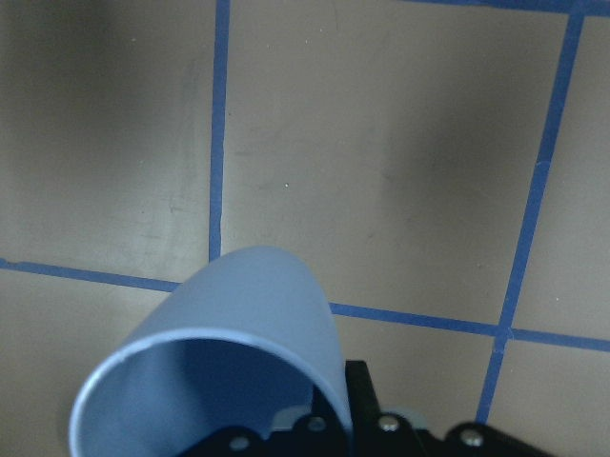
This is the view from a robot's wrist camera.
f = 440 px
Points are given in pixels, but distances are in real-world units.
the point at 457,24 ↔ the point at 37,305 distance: 414 millimetres.
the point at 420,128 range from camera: 318 millimetres.
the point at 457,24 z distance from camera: 297 millimetres.
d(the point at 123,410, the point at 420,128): 258 millimetres.
